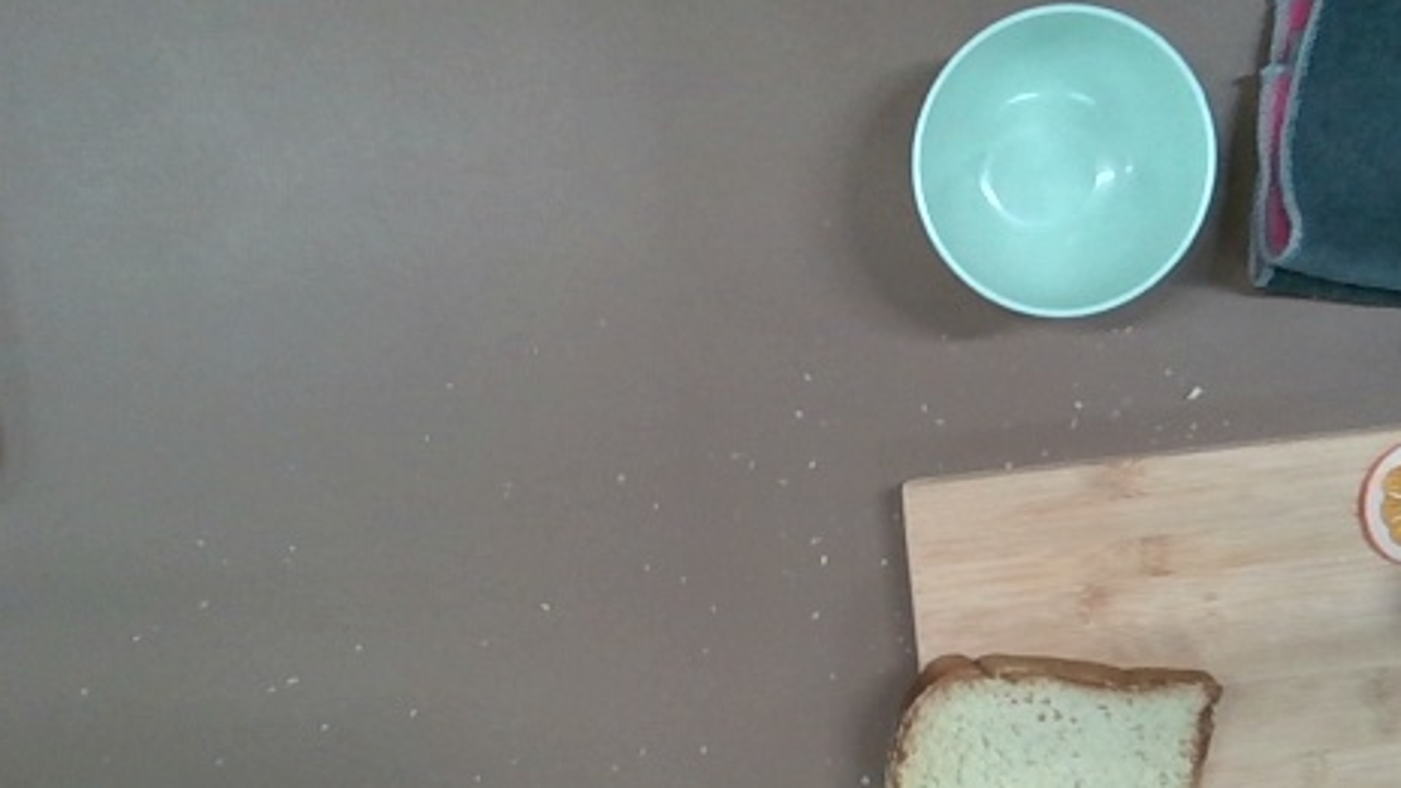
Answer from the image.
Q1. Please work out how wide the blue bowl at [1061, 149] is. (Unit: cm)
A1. Best guess: 12 cm.

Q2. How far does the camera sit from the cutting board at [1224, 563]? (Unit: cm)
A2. Around 53 cm.

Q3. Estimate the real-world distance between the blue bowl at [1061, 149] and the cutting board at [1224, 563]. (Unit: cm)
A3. ~20 cm

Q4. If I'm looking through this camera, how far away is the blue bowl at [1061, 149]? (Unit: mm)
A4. The camera is 496 mm from the blue bowl at [1061, 149].

